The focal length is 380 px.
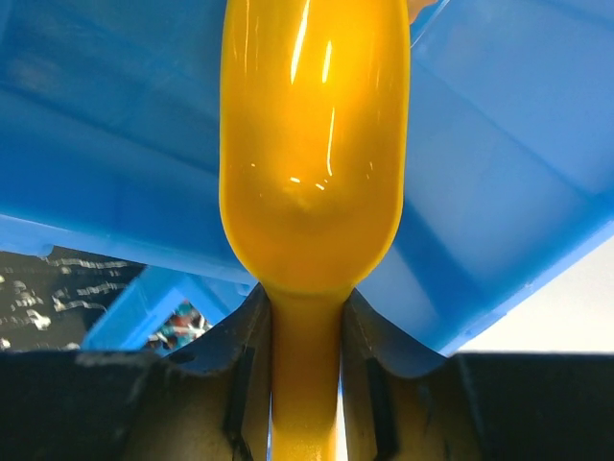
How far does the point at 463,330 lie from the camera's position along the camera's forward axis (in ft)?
0.44

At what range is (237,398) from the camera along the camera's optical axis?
0.07 metres

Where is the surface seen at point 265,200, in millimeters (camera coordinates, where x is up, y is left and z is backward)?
(11, 14, -118)

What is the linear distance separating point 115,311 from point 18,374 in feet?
0.84

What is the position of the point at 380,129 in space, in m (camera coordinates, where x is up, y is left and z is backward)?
(0.034, -0.022, -0.120)

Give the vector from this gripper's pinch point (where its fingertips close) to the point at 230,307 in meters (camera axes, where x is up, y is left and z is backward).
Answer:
(-0.026, 0.048, -0.083)

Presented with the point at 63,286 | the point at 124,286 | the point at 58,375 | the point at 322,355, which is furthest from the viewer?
the point at 124,286

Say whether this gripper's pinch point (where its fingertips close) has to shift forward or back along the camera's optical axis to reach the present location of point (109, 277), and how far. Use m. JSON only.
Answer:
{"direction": "forward", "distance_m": 0.123}

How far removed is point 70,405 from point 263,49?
11.2 cm

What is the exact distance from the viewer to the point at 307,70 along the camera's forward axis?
118 mm

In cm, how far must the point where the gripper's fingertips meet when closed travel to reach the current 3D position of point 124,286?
19.7

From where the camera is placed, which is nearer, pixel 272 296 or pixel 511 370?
pixel 511 370

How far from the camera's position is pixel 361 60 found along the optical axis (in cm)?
11.9

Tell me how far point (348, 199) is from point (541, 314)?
0.39 m

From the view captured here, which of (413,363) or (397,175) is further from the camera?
(397,175)

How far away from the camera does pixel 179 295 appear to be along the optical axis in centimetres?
23.3

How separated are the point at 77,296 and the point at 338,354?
0.770 feet

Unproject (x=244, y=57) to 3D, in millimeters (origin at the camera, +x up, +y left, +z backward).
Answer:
(56, 21, -117)

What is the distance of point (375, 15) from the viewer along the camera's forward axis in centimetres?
11.8

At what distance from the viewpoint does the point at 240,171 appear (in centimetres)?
11.8

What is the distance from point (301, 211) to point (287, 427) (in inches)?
2.67

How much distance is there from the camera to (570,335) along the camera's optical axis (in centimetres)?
39.1

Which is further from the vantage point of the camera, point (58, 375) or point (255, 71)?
point (255, 71)

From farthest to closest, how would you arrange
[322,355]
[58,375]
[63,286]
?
[63,286] > [322,355] > [58,375]

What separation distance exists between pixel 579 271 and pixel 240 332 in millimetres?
426

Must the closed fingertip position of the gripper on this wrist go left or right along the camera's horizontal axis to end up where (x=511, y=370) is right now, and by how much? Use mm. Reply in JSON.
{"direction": "right", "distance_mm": 19}

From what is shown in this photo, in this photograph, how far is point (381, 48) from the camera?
119mm
